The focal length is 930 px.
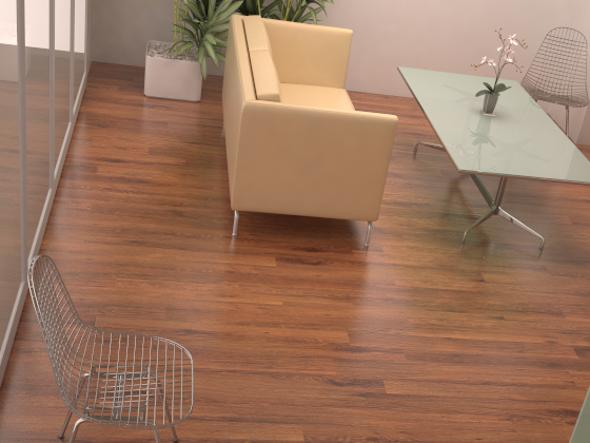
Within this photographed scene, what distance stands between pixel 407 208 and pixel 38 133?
2.45 m

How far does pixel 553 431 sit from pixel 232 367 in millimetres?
1490

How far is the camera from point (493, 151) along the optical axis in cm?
561

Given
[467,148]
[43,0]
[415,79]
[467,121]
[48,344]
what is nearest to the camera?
[48,344]

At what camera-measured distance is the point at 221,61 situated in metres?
7.86

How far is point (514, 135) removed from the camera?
592 cm

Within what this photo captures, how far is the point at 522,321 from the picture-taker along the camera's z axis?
16.3 feet

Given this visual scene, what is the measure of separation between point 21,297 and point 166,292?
72 cm

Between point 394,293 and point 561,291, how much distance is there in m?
1.05

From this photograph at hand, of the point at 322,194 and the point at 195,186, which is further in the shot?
the point at 195,186

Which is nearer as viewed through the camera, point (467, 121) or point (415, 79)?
point (467, 121)

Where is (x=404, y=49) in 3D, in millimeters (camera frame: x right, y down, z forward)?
(926, -1446, 7950)

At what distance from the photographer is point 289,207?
5.33 metres

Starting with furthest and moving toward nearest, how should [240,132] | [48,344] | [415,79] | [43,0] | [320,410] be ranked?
[415,79], [240,132], [43,0], [320,410], [48,344]

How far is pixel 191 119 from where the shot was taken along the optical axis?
6.92m

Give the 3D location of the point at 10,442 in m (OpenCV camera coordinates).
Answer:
(-1.10, 0.85, 3.60)

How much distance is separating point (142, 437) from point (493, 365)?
1.79 meters

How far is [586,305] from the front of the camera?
5.21m

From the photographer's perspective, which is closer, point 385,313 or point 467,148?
point 385,313

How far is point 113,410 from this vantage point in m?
3.16

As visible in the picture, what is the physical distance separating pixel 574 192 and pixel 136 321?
3.67m

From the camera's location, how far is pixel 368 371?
171 inches

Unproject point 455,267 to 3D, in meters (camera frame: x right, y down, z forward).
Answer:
(0.94, 0.27, 5.41)
